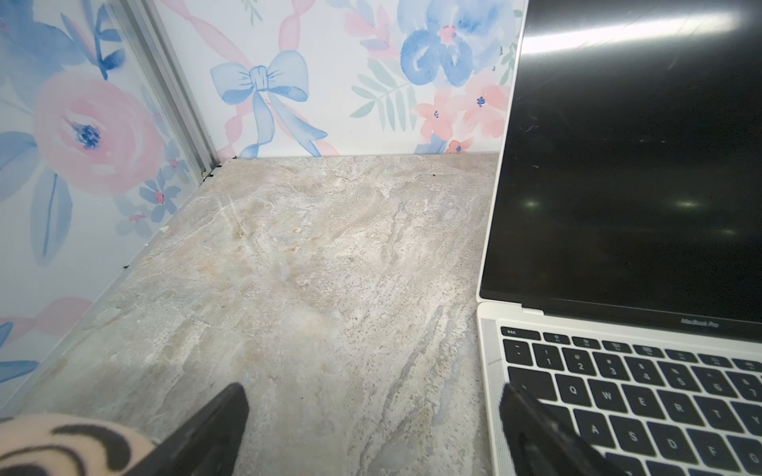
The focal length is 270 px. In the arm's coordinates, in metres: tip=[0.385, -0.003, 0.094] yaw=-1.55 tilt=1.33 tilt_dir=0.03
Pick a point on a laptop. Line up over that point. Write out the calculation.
Laptop: at (620, 311)
Where the gripper would land: (383, 459)
Offset right in the image ≈ 0.174 m
Offset up in the image ≈ 0.075 m
Image right, in the arm's axes = (cos(yaw), sin(yaw)) = (cos(-1.55), sin(-1.55)) = (0.021, -1.000)
Image up, in the arm's axes = (-sin(yaw), cos(yaw)) = (1.000, 0.021)
Move = offset right · image right + offset up · image up = 0.174 · (0.021, -1.000) + 0.075 · (1.000, 0.021) = (0.079, -0.172) m
Target = tip + move = (0.385, -0.003) + (0.079, -0.172) = (0.464, -0.175) m
Length of the move = √(0.079² + (-0.172)²) = 0.189 m
Lined up before moving (within 0.02 m)? 0.189 ≥ 0.02, so no
